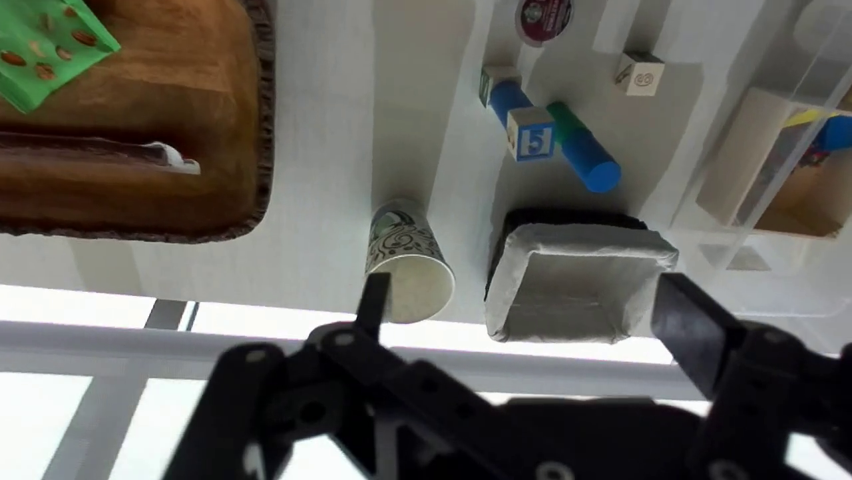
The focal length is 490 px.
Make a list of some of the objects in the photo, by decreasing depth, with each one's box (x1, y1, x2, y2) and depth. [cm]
1. clear plastic bin: [668, 0, 852, 317], 53.3 cm
2. wooden box: [697, 88, 852, 238], 45.8 cm
3. green cylinder block: [546, 101, 588, 144], 44.5 cm
4. wooden letter block: [615, 52, 664, 96], 44.0 cm
5. paper cup: [365, 199, 455, 323], 43.8 cm
6. wooden letter block: [479, 66, 522, 108], 42.7 cm
7. brown tray: [0, 0, 275, 243], 40.5 cm
8. wooden letter block: [507, 107, 555, 162], 35.9 cm
9. green snack packet: [0, 0, 120, 113], 35.8 cm

